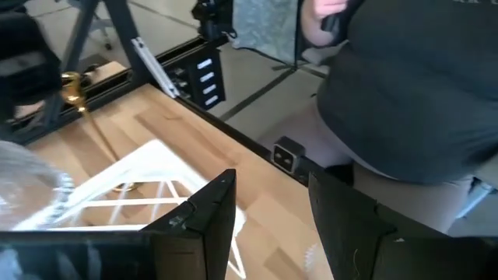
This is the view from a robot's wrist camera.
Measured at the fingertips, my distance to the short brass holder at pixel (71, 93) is 307 mm.
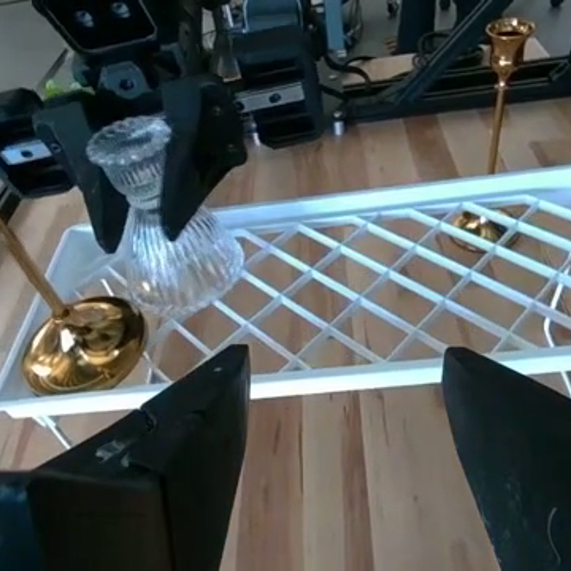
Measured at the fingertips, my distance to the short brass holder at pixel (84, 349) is 196 mm.
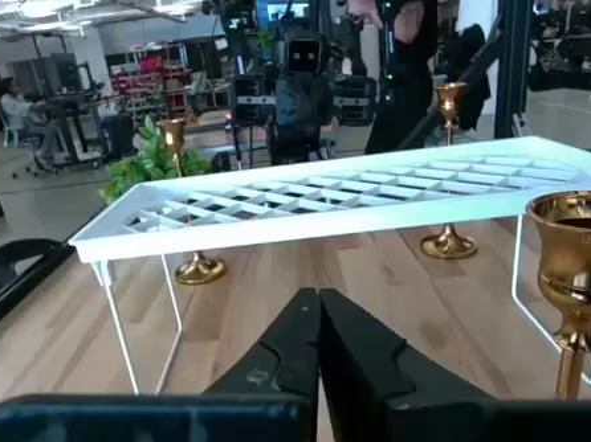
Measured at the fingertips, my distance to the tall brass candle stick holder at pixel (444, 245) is 448 mm.
